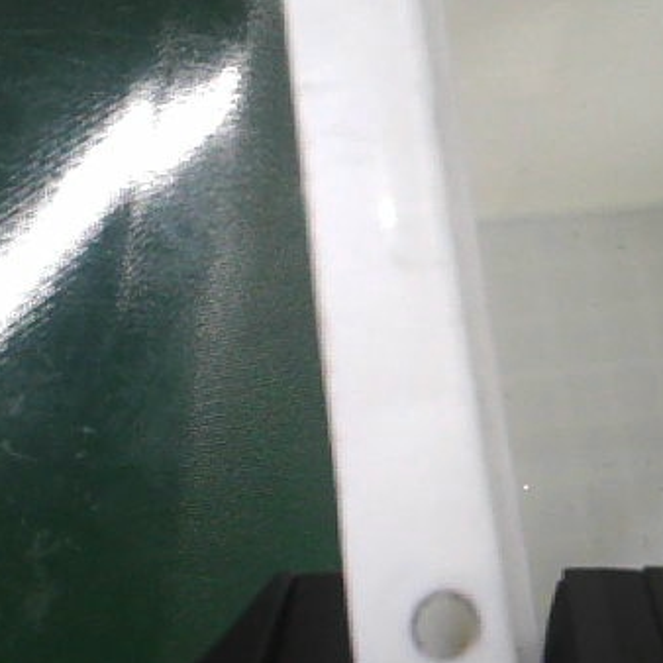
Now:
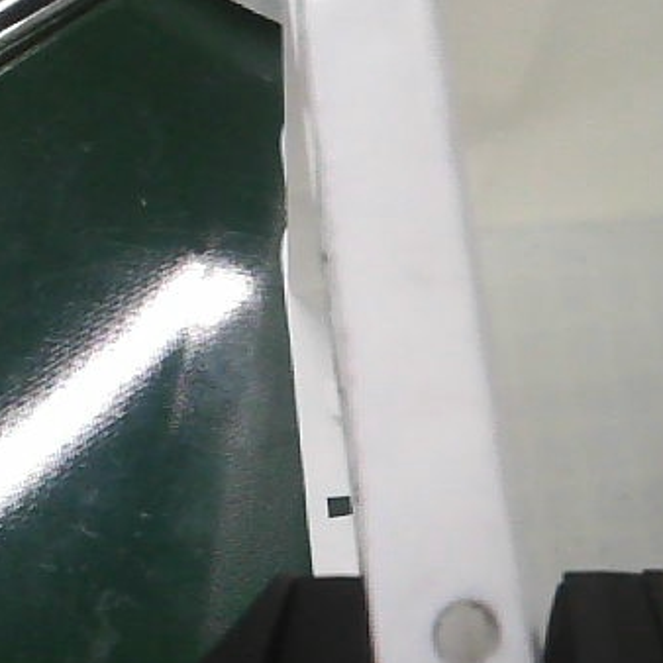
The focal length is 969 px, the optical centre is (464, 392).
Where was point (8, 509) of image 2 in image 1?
out of view
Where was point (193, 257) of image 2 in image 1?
[140, 72]
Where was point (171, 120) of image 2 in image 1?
out of view
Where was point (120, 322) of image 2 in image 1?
[45, 164]
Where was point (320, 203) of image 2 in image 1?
moved
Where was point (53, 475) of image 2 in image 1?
out of view
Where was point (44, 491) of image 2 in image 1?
out of view
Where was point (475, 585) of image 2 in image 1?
moved
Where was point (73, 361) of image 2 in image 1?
out of view
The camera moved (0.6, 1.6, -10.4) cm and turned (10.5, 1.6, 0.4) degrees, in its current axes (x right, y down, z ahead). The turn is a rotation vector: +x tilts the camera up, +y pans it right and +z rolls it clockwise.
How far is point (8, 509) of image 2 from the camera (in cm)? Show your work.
Same point in image 1: out of view, so can't triangulate
Depth by eye ≈ 38.6 cm
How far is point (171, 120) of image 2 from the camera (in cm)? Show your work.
Same point in image 1: out of view, so can't triangulate
Depth by eye ≈ 45.4 cm
